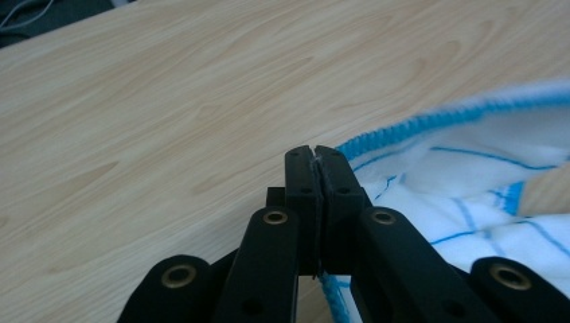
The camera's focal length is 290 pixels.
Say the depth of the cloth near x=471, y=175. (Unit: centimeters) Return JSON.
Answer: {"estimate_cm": 18.8}
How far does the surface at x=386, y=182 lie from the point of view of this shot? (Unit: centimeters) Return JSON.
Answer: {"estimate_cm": 19.1}
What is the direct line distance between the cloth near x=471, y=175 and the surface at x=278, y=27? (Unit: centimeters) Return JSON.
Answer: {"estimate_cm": 20.9}
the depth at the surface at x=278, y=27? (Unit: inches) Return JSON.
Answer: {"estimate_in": 11.1}
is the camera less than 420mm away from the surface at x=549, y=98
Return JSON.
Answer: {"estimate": true}
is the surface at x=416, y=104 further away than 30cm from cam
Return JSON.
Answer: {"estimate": false}
